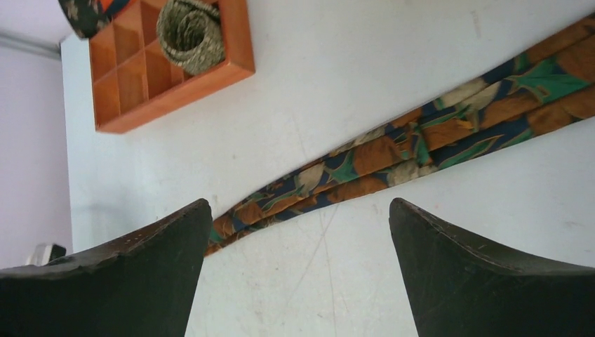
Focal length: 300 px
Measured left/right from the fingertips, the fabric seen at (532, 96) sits 18.4 centimetres right.
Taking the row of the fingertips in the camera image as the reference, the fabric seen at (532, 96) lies above it.
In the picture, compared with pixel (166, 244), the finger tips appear higher.
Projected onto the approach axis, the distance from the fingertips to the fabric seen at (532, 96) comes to 11.3 centimetres.
